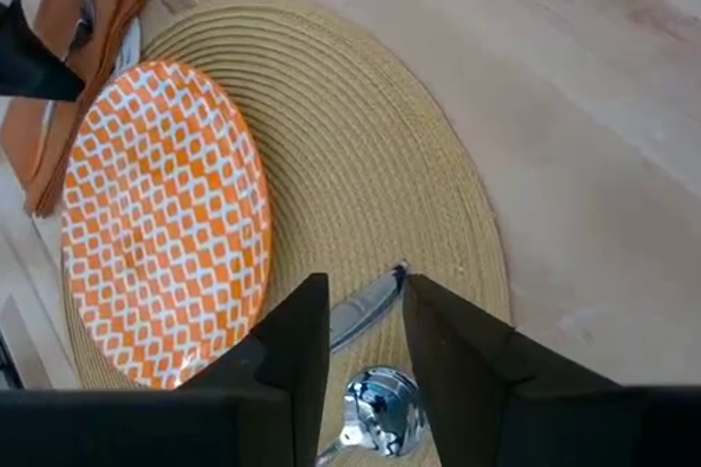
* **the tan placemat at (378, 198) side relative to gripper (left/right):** Right
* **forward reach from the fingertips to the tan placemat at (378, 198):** 120 millimeters
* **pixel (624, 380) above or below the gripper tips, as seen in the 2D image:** Below
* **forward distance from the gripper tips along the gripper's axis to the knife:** 106 millimeters
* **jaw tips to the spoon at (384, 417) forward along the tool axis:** 66 millimeters
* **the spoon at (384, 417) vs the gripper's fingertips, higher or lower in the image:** Lower
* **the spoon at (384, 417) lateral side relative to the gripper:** Right
